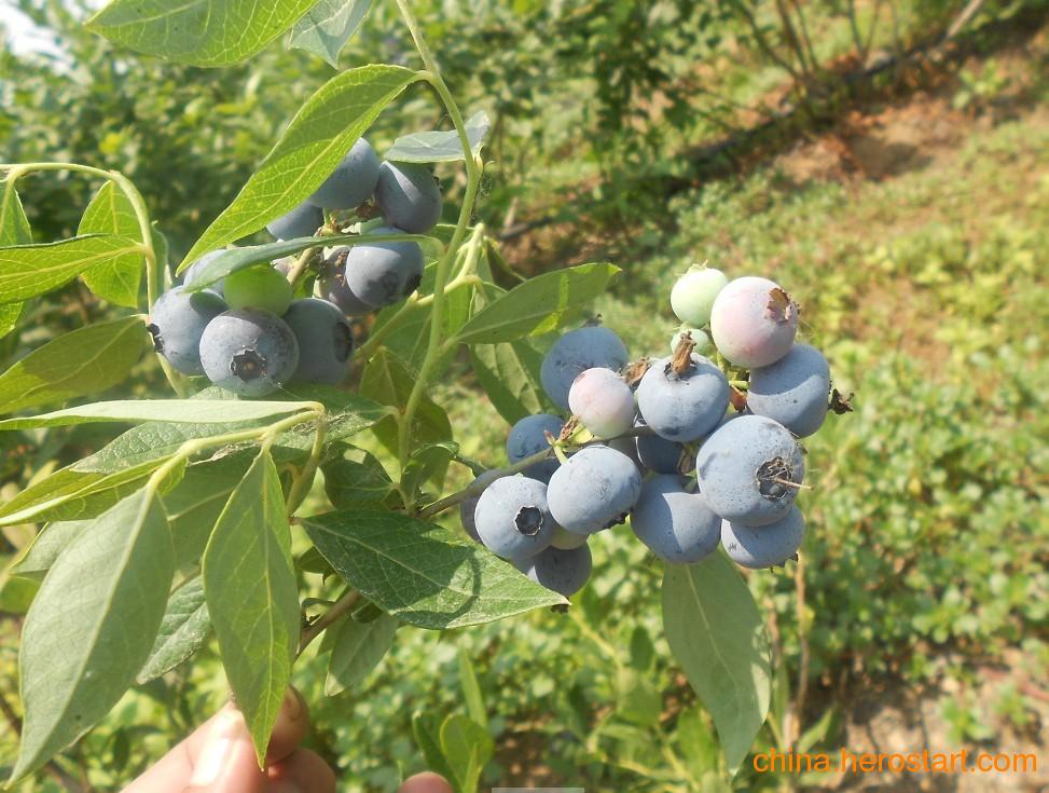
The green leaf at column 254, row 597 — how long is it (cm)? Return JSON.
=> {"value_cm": 4.5}
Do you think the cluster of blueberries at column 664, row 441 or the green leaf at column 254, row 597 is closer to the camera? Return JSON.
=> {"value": "green leaf"}
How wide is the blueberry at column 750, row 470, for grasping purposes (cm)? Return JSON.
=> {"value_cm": 1.7}
